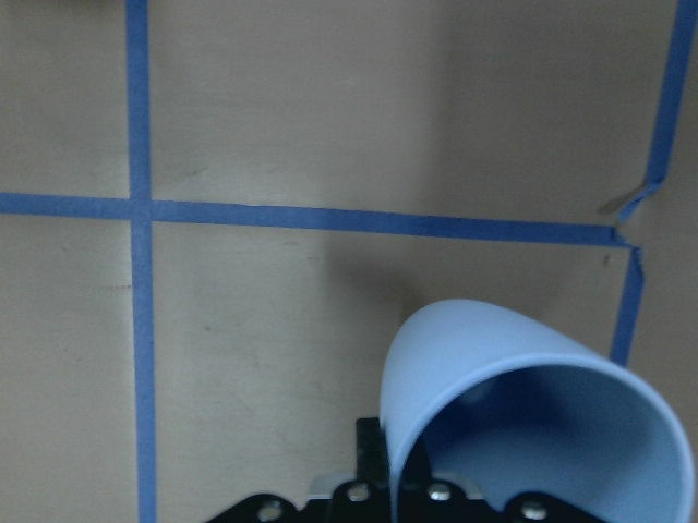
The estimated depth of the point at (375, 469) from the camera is 126mm.
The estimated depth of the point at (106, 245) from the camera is 242mm.
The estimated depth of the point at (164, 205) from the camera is 238mm.
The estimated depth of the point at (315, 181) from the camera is 236mm.
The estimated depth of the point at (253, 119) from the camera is 229mm.
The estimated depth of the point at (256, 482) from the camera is 272mm.
